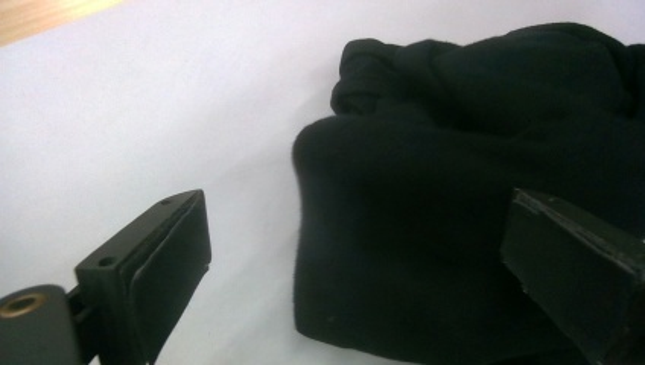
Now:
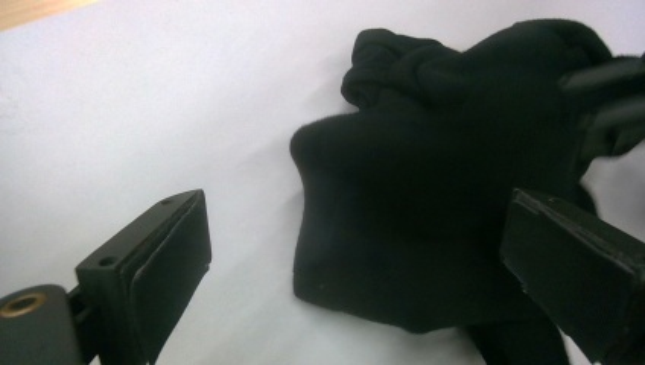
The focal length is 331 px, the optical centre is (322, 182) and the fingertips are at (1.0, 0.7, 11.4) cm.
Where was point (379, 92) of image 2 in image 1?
[374, 101]
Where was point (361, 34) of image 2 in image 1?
[348, 45]
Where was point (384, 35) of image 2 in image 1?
[372, 45]
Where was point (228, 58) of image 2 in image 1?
[210, 75]
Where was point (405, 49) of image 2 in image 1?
[396, 58]
